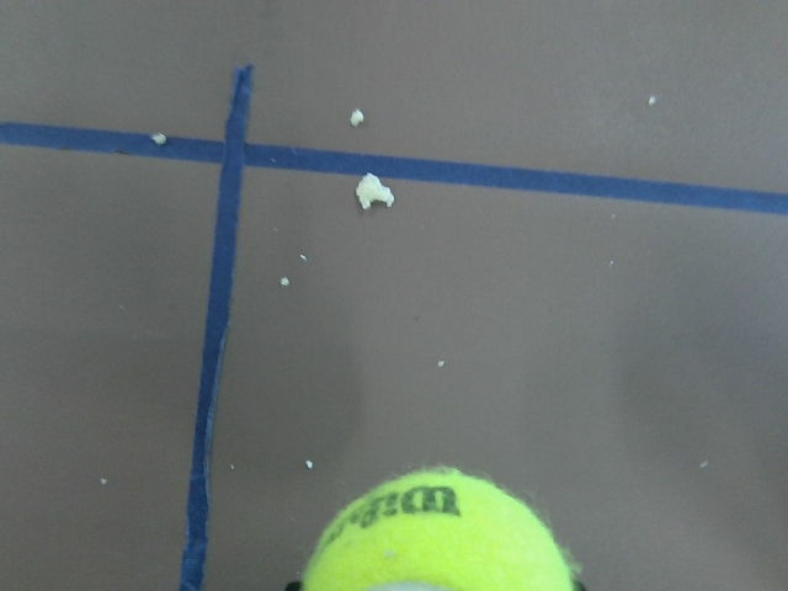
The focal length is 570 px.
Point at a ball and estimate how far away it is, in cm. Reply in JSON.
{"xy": [438, 528], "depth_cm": 12.9}
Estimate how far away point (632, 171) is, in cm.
26.9
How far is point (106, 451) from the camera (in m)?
0.242
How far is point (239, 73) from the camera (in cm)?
25.9
